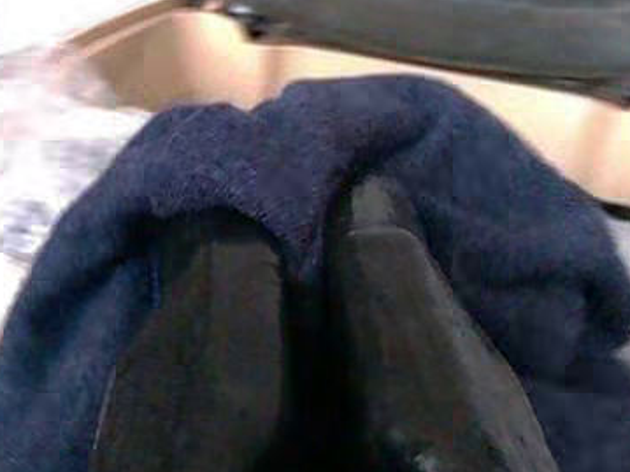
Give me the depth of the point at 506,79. approx. 46.7 centimetres
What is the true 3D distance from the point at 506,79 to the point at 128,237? approx. 42.2 centimetres
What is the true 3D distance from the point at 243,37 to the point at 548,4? approx. 20.0 centimetres
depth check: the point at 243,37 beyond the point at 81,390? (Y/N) Y
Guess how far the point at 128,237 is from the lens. approx. 8.4 centimetres
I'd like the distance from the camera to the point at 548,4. approx. 45.1 centimetres
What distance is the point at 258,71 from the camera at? approx. 49.9 centimetres
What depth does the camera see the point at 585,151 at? approx. 47.1 centimetres
